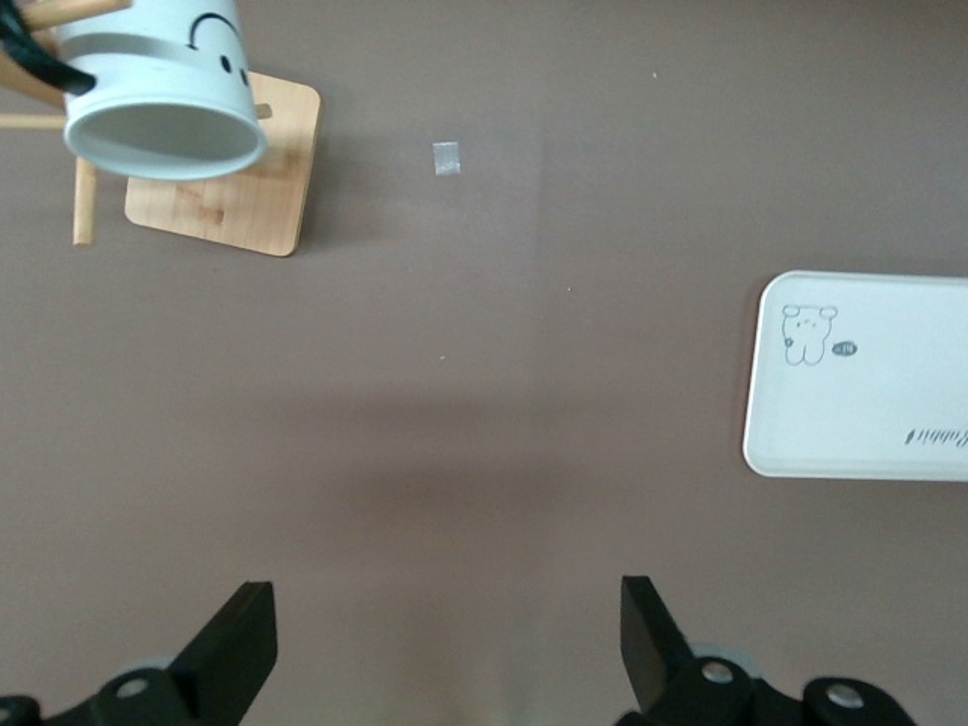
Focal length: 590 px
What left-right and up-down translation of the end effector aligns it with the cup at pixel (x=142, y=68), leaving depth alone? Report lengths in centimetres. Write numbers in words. Left fifteen centimetres, up nineteen centimetres.
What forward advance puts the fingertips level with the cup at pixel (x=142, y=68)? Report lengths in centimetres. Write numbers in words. Twelve centimetres.
